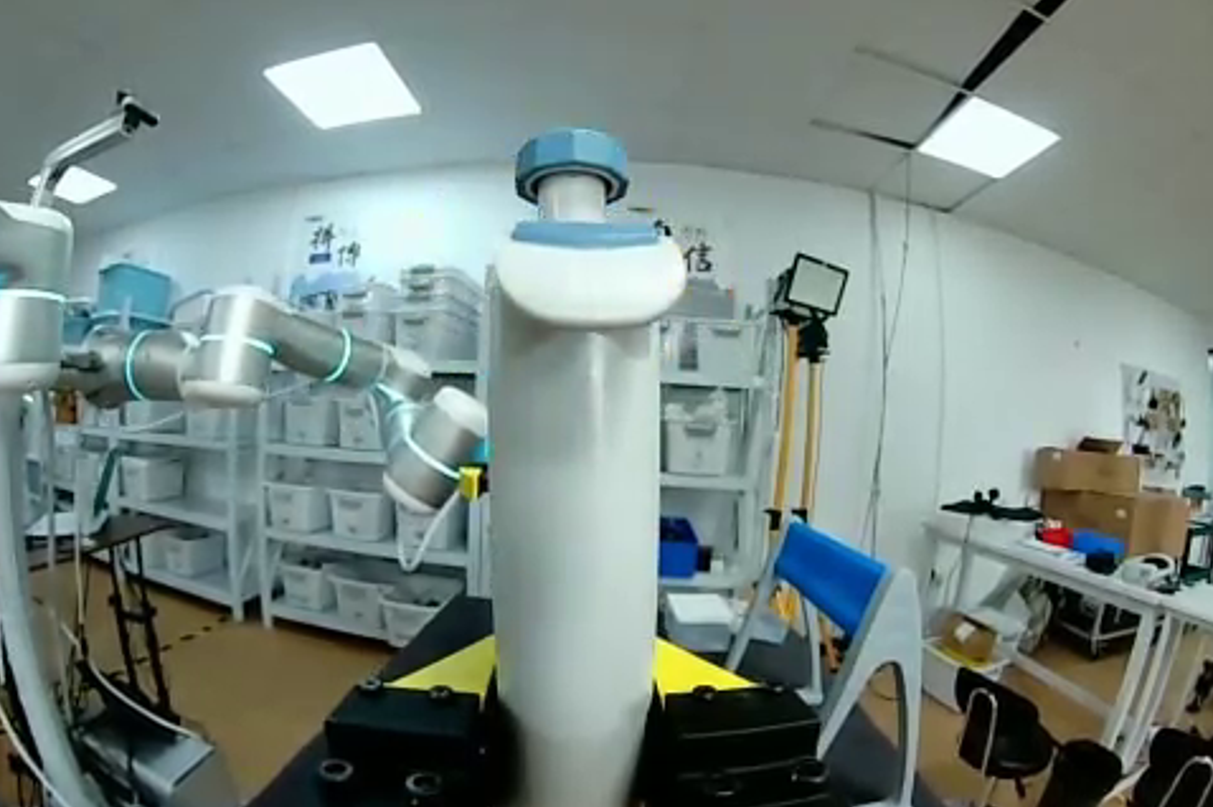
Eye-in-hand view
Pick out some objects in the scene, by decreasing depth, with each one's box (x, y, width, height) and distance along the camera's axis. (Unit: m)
- white storage bin: [165, 528, 61, 48], 2.462 m
- white storage bin: [124, 401, 61, 33], 2.442 m
- white storage bin: [119, 457, 66, 45], 2.413 m
- white storage bin: [277, 558, 58, 54], 2.387 m
- white storage bin: [284, 388, 54, 59], 2.347 m
- white storage bin: [338, 393, 45, 59], 2.333 m
- white storage bin: [330, 490, 63, 51], 2.313 m
- white storage bin: [266, 482, 64, 51], 2.307 m
- white storage bin: [396, 495, 71, 66], 2.303 m
- white storage bin: [396, 299, 81, 61], 2.245 m
- white storage bin: [690, 320, 66, 61], 2.143 m
- blue storage bin: [657, 518, 43, 61], 2.107 m
- white storage bin: [662, 401, 74, 74], 2.092 m
- cardboard box: [941, 612, 56, 53], 1.771 m
- white table: [926, 513, 241, 248], 1.703 m

